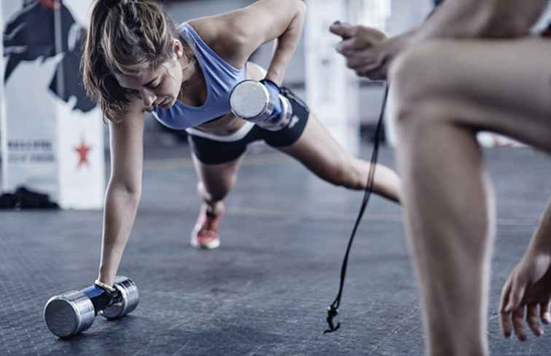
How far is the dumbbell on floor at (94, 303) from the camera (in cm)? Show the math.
Endpoints: (44, 322), (139, 294)
True size: about 22.2 cm
Size in the image = sqrt((139 - 44)^2 + (322 - 294)^2) = 99 px
Focal length: about 630 px
Distance = focal length * true size / size in the image = 630 * 22.2 / 99 = 141.3 cm
